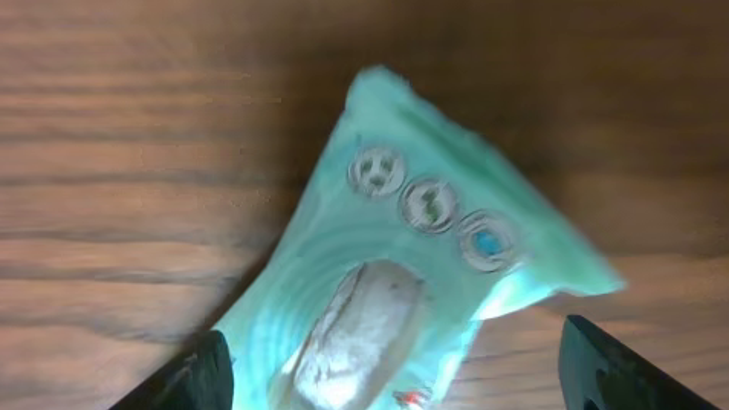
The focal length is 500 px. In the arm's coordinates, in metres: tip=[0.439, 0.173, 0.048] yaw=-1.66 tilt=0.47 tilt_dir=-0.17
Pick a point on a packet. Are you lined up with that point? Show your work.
Packet: pixel (427, 244)
Going straight down, the gripper lands at: (378, 330)
Gap right in the image ≈ 0.012 m
Gap up in the image ≈ 0.022 m
Image right, in the arm's axes = (cos(yaw), sin(yaw)) = (cos(-1.66), sin(-1.66)) = (-0.089, -0.996)
Image up, in the arm's axes = (-sin(yaw), cos(yaw)) = (0.996, -0.089)
Move = gap right * image right + gap up * image up = 0.012 * (-0.089, -0.996) + 0.022 * (0.996, -0.089) = (0.021, -0.014) m
Target = tip + move = (0.439, 0.173) + (0.021, -0.014) = (0.460, 0.159) m
Distance to move = sqrt(0.021^2 + (-0.014)^2) = 0.025 m
Lined up (within 0.02 m)? 0.025 >= 0.02, so no
